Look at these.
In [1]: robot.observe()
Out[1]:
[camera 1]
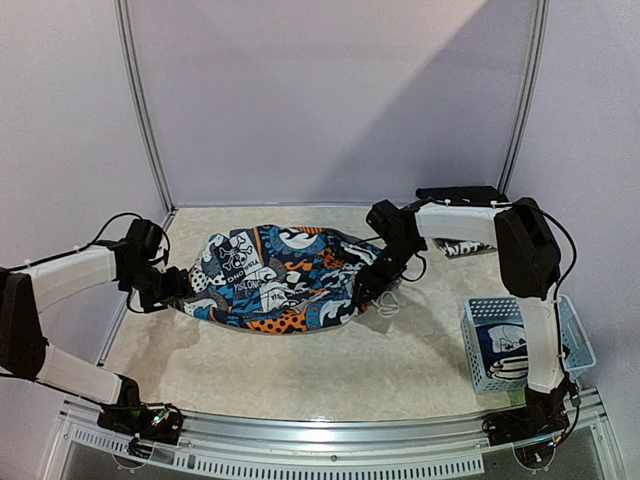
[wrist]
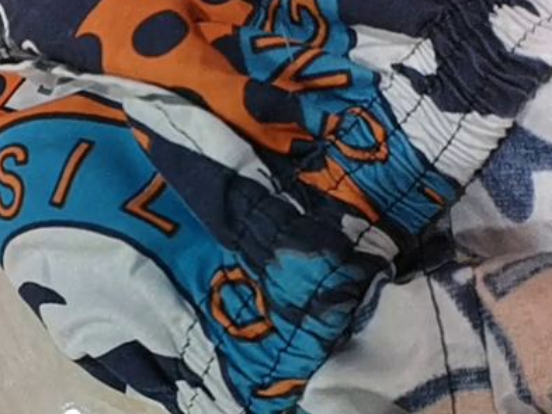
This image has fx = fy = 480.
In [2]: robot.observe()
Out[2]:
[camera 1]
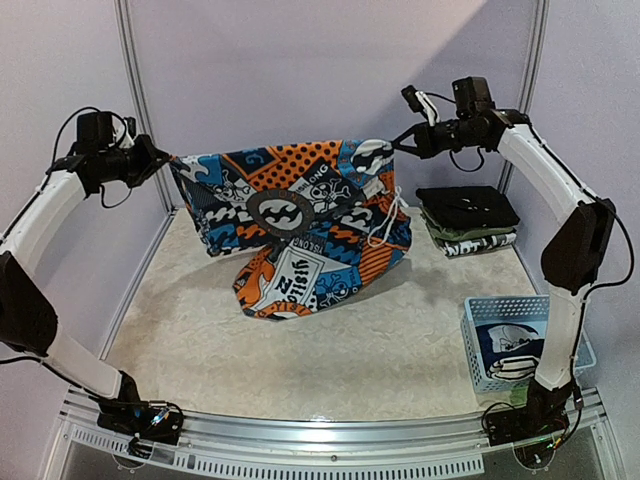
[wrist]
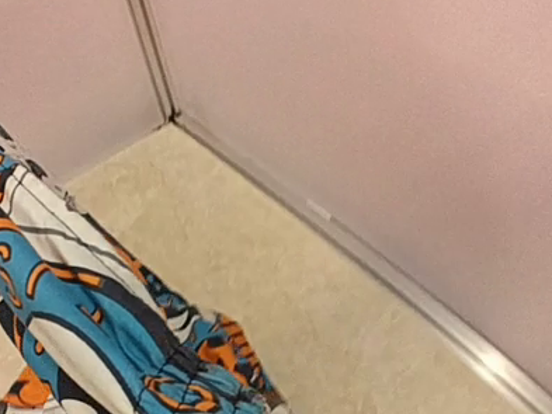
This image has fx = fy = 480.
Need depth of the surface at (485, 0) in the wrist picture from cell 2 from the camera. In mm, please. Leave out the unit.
301
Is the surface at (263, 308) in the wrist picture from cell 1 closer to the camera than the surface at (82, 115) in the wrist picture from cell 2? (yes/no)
Yes.
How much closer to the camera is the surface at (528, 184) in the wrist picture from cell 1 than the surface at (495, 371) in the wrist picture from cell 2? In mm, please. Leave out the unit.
361
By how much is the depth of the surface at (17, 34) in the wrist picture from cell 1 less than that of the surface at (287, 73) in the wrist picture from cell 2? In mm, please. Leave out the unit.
438
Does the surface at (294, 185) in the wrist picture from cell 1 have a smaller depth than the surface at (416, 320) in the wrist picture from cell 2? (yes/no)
Yes.
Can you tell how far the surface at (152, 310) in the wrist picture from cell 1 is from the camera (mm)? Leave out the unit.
99
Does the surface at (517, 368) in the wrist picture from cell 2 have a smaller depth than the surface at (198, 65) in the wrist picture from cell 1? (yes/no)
No.
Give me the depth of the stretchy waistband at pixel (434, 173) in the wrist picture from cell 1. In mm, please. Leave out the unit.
92
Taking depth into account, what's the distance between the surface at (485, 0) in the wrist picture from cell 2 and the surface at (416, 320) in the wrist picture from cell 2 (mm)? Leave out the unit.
337
